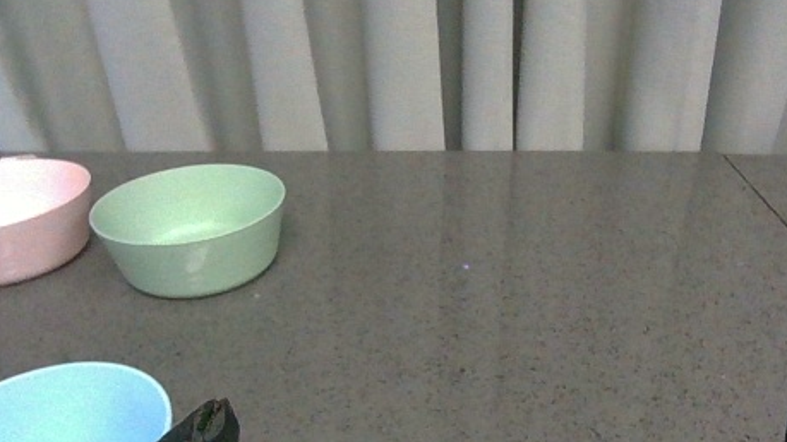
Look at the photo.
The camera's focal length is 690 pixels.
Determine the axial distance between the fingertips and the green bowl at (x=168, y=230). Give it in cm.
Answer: About 34.7cm.
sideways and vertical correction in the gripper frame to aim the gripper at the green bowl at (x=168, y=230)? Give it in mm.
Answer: Move 198mm to the left and 152mm down.
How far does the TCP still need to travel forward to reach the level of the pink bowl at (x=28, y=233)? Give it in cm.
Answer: 28.9cm or so.
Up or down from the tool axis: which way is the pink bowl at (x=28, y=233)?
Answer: It's down in the gripper's frame.
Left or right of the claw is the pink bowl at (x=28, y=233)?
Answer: From what I can see, left.
